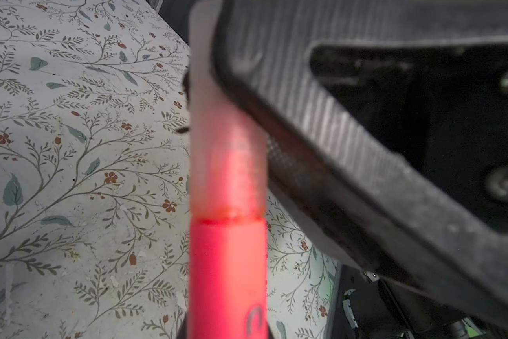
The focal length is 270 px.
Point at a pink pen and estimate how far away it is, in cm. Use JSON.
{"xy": [228, 330], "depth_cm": 4.8}
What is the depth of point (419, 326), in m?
0.298
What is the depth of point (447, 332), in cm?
28.8
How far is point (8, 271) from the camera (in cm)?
20.4
